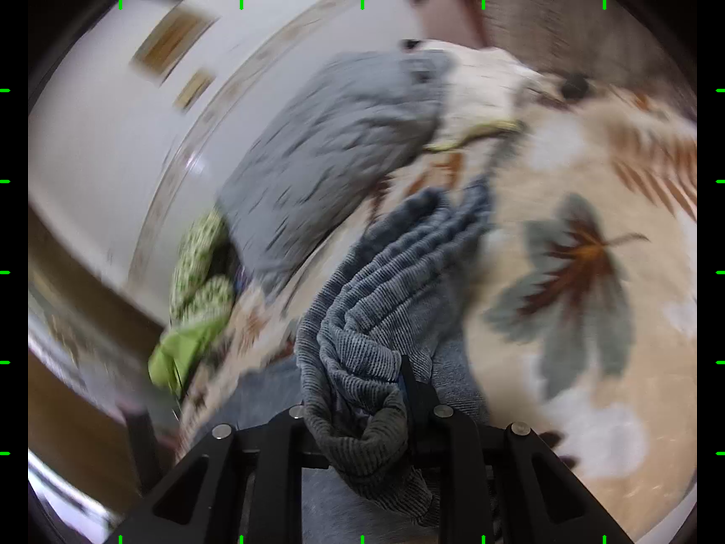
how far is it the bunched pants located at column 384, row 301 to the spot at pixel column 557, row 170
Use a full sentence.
The estimated distance from the spot at pixel column 557, row 170 to the bunched pants located at column 384, row 301 is 21.6 centimetres.
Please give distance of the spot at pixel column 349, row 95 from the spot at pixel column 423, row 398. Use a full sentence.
The distance of the spot at pixel column 349, row 95 from the spot at pixel column 423, row 398 is about 50.0 centimetres.
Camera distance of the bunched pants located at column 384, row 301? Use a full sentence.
The z-distance from the camera to the bunched pants located at column 384, row 301 is 14.2 centimetres.
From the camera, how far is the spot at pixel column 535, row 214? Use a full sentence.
In this image, the depth of the spot at pixel column 535, row 214 is roughly 17.5 centimetres.
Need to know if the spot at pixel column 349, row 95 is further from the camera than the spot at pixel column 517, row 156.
yes
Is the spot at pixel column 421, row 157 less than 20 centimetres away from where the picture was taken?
no
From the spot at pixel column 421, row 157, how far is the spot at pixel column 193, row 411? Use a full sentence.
The actual distance between the spot at pixel column 421, row 157 and the spot at pixel column 193, row 411 is close to 83.7 centimetres.
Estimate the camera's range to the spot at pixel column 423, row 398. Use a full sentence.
Measured from the camera, the spot at pixel column 423, row 398 is 8.4 centimetres away.
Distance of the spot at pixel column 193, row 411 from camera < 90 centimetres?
yes
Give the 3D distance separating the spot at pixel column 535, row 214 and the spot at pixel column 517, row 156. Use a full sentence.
A straight line from the spot at pixel column 535, row 214 to the spot at pixel column 517, row 156 would be 10.9 centimetres long.
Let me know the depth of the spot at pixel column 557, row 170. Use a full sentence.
The spot at pixel column 557, row 170 is at a depth of 17.5 centimetres.
